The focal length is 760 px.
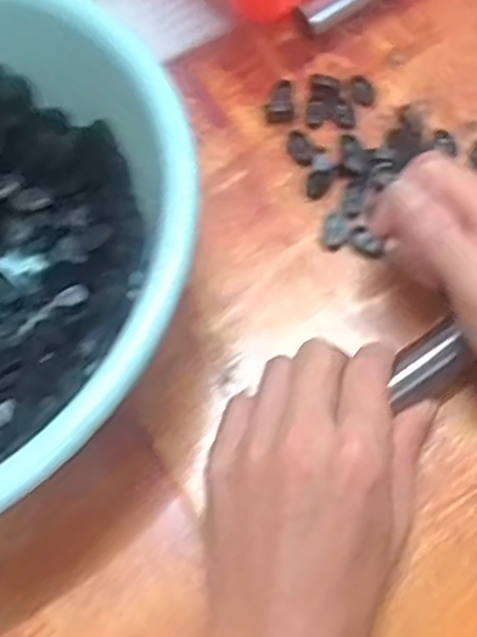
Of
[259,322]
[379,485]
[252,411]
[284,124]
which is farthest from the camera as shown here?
[284,124]

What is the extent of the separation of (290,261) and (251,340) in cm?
5.1

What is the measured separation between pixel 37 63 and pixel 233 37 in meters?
0.134

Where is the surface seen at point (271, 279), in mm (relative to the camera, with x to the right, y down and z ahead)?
(19, -22, 420)

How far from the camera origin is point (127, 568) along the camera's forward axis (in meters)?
0.377

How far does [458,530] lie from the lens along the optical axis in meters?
0.369

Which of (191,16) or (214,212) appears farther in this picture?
(191,16)

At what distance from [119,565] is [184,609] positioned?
0.037 meters

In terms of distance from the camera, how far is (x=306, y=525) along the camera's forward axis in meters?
0.308

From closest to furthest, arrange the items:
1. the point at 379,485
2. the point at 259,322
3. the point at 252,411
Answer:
the point at 379,485 → the point at 252,411 → the point at 259,322

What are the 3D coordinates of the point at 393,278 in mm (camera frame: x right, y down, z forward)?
(86, -23, 414)

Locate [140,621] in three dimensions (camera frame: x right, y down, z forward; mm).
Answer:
(-44, 137, 365)

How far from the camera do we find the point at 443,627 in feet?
1.171

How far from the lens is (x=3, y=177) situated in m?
0.425

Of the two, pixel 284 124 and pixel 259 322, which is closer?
pixel 259 322

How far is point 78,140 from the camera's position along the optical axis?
42.0 cm

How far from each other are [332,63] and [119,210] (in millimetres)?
173

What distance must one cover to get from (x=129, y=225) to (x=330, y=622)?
0.698 ft

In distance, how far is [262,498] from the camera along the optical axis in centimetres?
32.1

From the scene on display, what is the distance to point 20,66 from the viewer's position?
42.4 centimetres

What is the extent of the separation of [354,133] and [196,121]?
0.099 m

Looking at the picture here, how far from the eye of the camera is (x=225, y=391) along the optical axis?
39.7 centimetres

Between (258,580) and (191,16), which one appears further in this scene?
(191,16)
